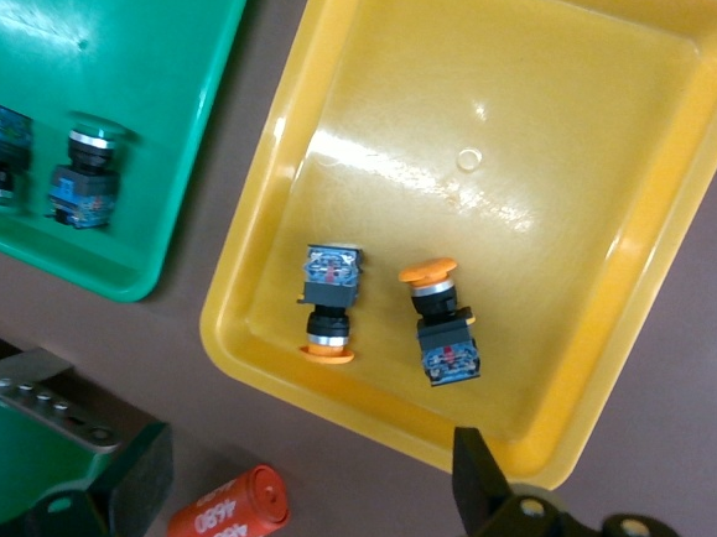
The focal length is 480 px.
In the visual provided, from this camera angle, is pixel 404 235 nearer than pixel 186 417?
Yes

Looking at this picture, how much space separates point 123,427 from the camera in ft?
1.241

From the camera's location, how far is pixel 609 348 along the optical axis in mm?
299

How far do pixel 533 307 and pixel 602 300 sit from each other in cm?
4.3

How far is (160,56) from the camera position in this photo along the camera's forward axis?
1.138ft

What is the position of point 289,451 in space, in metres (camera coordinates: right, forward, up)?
(-0.052, 0.360, -0.138)

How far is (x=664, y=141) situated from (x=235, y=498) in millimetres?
369

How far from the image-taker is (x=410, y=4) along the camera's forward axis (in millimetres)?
317

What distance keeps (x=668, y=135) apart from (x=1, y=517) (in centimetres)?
50.7

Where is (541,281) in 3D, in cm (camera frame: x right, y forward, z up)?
(12.2, 32.2, -0.9)

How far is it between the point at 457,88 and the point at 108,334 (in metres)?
0.320

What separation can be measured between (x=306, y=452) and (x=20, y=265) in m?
0.275

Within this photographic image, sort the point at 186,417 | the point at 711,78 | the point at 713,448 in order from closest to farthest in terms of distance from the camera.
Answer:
1. the point at 711,78
2. the point at 713,448
3. the point at 186,417

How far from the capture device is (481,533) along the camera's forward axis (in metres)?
0.095

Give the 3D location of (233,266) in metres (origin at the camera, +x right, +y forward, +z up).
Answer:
(-0.086, 0.326, 0.001)

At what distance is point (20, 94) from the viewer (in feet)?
1.203

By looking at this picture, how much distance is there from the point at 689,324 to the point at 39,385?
44.6cm

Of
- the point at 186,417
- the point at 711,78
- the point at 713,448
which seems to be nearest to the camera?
the point at 711,78

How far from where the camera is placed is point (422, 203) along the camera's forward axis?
0.329 m

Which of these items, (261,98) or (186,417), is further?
(186,417)

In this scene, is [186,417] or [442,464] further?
[186,417]

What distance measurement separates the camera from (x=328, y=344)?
0.319 meters

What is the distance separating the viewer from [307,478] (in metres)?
0.360
